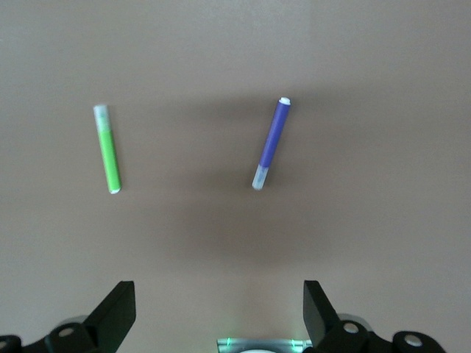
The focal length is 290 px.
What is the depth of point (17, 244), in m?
0.507
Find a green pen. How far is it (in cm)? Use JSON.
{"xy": [107, 148], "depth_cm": 40.6}
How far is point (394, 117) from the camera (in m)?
0.362
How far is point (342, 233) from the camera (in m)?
0.443
